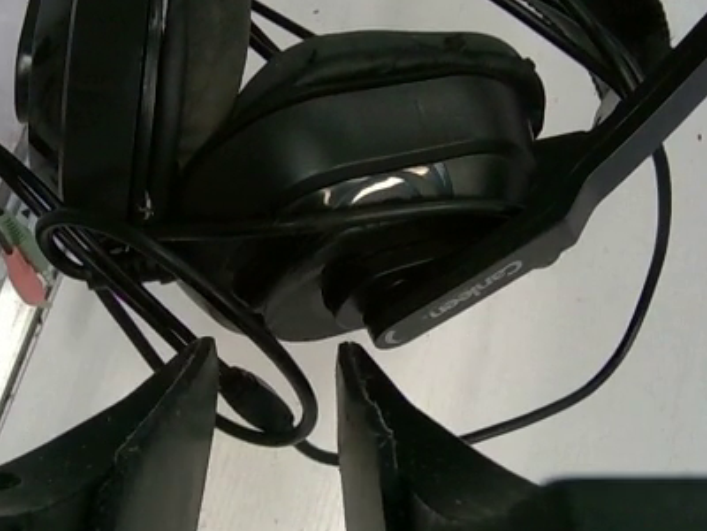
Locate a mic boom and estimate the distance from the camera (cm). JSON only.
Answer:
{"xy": [676, 69], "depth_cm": 14.1}

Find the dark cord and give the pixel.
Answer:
[269, 395]

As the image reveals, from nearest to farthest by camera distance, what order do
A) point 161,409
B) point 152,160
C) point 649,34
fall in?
point 161,409 < point 152,160 < point 649,34

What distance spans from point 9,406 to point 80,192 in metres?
0.224

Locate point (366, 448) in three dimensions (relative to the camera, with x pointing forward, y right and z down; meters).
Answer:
(0.092, 0.002, 0.025)

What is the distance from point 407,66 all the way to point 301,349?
0.247 m

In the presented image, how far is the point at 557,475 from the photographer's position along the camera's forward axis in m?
0.418

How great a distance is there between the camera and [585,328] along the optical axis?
1.459 ft

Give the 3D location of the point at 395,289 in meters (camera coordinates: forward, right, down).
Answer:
(0.148, 0.009, 0.005)

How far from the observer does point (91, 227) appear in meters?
0.133

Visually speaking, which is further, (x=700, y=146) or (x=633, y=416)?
(x=700, y=146)

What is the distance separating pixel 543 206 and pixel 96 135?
0.289ft

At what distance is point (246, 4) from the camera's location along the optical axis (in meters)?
0.143

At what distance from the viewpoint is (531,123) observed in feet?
0.533

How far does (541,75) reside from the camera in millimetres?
460

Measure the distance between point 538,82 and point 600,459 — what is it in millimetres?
331

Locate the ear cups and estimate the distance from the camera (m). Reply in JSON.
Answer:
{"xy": [340, 184], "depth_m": 0.132}

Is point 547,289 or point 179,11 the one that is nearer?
point 179,11

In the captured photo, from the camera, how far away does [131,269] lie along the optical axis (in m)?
0.146

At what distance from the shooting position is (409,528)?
5.8 centimetres
